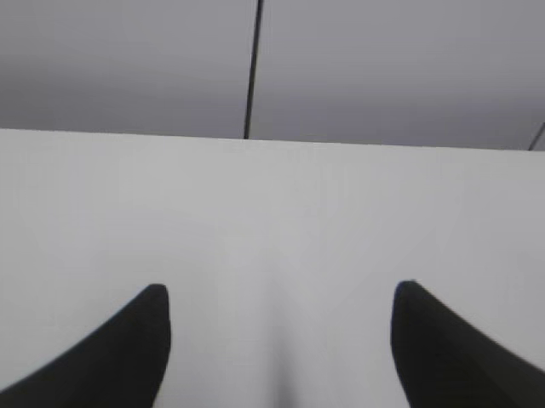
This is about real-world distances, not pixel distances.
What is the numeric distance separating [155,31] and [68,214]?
212 mm

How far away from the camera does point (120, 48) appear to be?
420mm

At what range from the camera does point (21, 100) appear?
43.7 cm

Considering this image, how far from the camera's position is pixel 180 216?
0.31m

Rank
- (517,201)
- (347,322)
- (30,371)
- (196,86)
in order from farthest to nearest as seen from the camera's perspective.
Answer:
(196,86) → (517,201) → (347,322) → (30,371)

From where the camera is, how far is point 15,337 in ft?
0.73

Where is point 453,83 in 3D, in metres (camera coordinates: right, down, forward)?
(0.211, -0.124, 0.491)

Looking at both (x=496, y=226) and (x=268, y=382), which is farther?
(x=496, y=226)

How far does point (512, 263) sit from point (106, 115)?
40.8cm

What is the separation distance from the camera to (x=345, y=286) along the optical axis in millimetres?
272

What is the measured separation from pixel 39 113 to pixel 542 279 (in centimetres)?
48.3

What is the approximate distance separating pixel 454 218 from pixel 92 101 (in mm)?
373

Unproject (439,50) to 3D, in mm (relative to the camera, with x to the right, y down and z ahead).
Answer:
(184, -153, 464)

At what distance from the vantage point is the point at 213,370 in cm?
21.9

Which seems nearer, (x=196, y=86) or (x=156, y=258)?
(x=156, y=258)

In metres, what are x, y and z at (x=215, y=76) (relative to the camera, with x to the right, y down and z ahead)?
(-0.061, -0.121, 0.449)

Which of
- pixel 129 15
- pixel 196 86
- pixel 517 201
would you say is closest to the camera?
pixel 517 201

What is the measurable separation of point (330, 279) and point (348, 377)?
66 mm

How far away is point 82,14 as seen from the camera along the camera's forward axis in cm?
39.7

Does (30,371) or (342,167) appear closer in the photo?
(30,371)

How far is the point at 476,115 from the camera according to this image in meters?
0.52

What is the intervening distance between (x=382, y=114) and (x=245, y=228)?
27.7 cm

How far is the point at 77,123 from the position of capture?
0.46 metres
